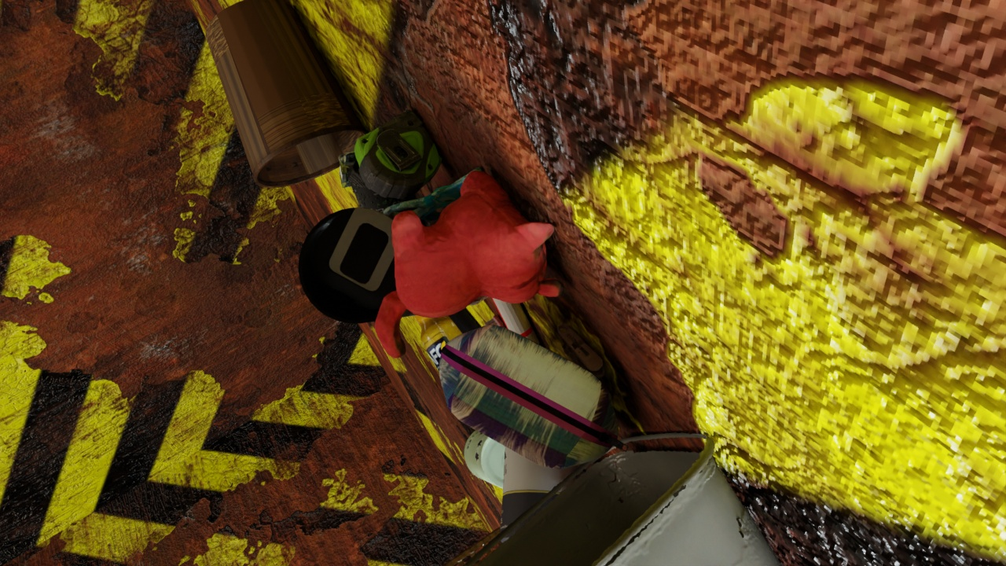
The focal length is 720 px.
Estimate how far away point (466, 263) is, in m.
0.420
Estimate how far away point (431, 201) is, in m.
0.555
